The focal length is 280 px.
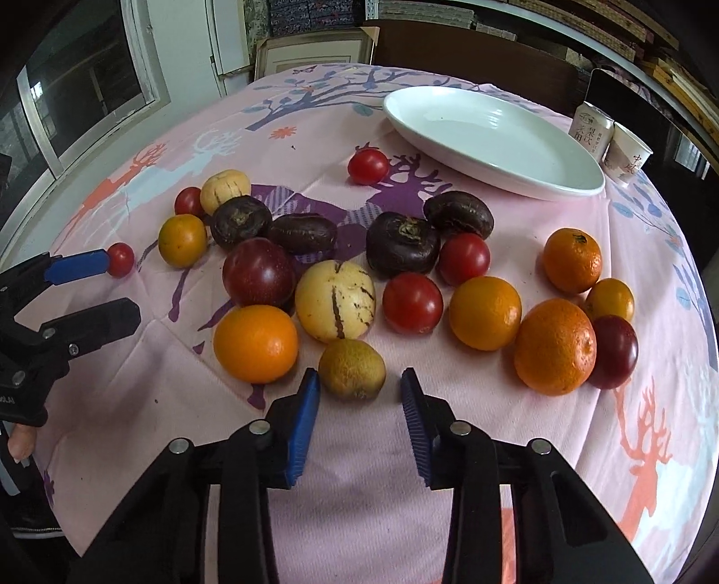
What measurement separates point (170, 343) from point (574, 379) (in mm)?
213

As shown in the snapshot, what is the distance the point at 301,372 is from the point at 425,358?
2.42 inches

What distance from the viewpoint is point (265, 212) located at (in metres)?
0.166

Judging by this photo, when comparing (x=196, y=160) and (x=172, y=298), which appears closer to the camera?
(x=172, y=298)

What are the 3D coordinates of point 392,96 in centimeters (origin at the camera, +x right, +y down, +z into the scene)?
(3.5, -23.6, 24.4)

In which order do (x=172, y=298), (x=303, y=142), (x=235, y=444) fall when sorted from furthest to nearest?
1. (x=303, y=142)
2. (x=172, y=298)
3. (x=235, y=444)

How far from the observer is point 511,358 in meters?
0.131

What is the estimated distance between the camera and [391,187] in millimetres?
201

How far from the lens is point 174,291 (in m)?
0.157

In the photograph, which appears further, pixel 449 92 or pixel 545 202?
pixel 449 92

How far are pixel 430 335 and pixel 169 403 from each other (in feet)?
0.484

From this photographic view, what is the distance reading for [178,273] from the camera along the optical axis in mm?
165

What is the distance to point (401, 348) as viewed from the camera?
0.449 feet

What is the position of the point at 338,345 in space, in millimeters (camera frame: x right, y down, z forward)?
(-10, 17, 116)

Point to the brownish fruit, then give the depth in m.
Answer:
(352,369), 0.109 m

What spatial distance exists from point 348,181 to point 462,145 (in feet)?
0.439

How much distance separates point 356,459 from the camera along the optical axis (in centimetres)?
10.8

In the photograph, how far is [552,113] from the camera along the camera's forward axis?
0.355 m
